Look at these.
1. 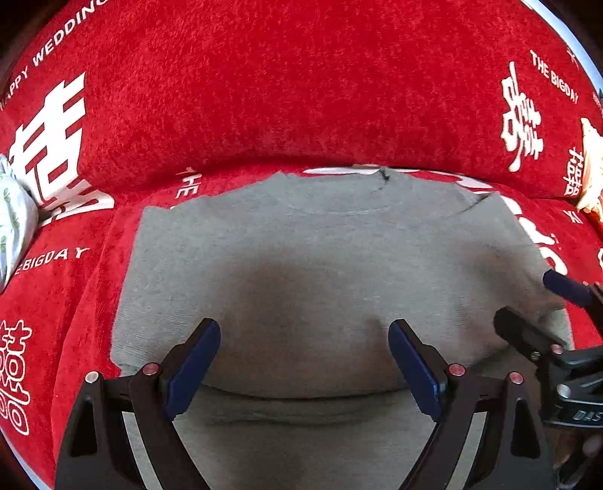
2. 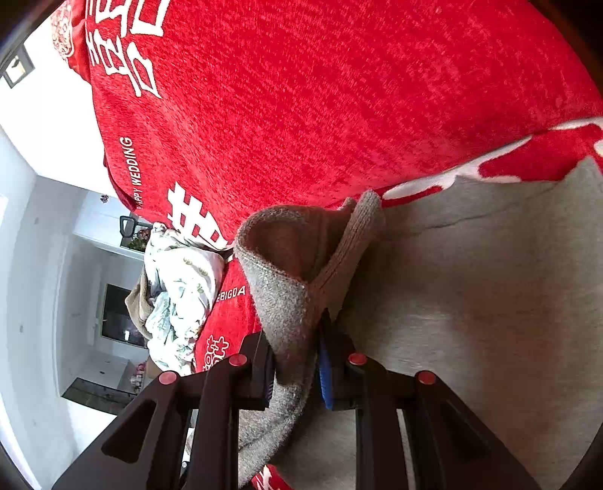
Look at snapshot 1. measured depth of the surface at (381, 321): 13.9 centimeters
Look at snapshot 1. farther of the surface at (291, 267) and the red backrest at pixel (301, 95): the red backrest at pixel (301, 95)
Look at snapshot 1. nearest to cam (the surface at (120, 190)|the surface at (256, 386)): the surface at (256, 386)
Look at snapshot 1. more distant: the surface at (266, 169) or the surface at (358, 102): the surface at (266, 169)
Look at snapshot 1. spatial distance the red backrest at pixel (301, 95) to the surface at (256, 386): 26.4 centimeters
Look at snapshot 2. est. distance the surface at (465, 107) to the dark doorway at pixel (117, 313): 529.8 centimeters
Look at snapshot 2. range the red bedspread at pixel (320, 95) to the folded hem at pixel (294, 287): 12.8 centimeters
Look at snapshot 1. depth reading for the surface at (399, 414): 10.2 centimeters
